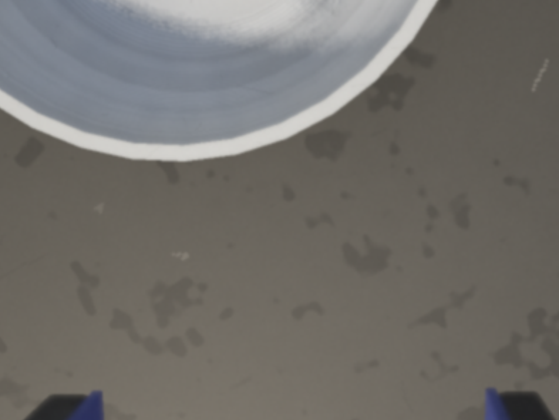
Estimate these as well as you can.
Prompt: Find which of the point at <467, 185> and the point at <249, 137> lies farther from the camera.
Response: Of the point at <467, 185> and the point at <249, 137>, the more remote from the camera is the point at <467, 185>.

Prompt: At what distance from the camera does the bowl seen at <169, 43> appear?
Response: In camera coordinates, the bowl seen at <169, 43> has a depth of 18.3cm.

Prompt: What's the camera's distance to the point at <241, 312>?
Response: The point at <241, 312> appears at a camera distance of 19.8cm.

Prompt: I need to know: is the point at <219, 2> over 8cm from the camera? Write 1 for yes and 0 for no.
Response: 1

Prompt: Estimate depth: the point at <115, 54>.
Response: The picture puts the point at <115, 54> at a depth of 18.1cm.

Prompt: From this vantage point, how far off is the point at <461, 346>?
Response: Seen from the camera, the point at <461, 346> lies at a depth of 19.2cm.

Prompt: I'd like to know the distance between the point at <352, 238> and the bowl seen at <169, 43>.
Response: The point at <352, 238> and the bowl seen at <169, 43> sit about 6.1cm from each other.

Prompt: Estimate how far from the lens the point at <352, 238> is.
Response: From where the picture was taken, the point at <352, 238> is about 19.1cm away.

